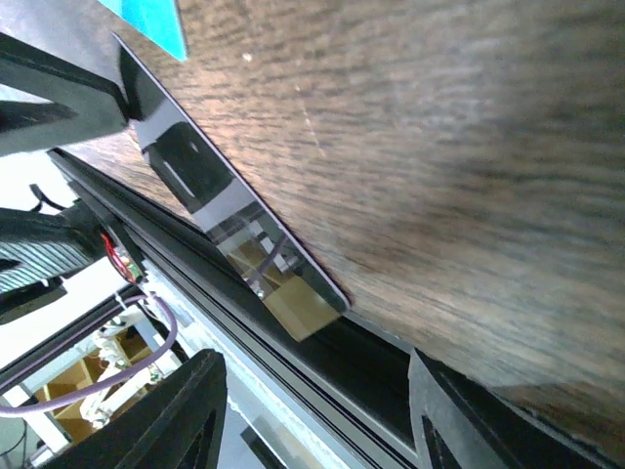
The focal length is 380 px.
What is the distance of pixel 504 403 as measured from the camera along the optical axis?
2.44 inches

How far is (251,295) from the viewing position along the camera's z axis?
0.537 ft

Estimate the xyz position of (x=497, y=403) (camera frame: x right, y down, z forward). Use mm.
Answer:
(33, 29, 66)

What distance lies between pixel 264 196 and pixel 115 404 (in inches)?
56.57

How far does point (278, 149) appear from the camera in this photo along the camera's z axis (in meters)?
0.07

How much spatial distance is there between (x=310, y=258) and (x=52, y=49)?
14.3cm

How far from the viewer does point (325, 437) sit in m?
0.18

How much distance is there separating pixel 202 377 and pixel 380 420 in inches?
2.10

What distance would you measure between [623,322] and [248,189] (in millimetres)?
67

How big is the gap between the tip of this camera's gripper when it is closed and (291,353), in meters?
0.04

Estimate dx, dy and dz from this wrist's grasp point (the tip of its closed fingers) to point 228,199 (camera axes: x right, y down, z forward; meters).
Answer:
(-0.023, -0.043, 0.002)

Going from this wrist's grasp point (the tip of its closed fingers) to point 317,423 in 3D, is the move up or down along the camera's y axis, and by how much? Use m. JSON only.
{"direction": "down", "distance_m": 0.052}

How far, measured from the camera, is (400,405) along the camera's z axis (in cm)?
10.5

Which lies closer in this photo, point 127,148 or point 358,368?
point 358,368

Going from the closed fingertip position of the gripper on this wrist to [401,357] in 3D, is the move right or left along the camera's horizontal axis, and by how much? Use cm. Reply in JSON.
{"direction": "right", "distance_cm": 2.6}

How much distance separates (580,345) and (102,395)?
1499 millimetres

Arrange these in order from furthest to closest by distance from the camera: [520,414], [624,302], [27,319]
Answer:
[27,319] → [520,414] → [624,302]

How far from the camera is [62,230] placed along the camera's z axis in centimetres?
8.8

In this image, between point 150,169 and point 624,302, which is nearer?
point 624,302

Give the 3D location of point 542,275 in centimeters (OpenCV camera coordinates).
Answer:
(2.4, 0.4, 4.0)

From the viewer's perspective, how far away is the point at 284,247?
0.287ft

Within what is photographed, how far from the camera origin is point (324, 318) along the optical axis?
93mm

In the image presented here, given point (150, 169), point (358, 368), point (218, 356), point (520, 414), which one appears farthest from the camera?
point (150, 169)

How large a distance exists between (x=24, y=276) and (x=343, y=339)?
9.4 centimetres

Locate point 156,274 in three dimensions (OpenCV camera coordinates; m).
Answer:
(-0.135, 0.035, 0.332)

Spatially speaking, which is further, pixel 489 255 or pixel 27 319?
pixel 27 319

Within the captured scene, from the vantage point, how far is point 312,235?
74 millimetres
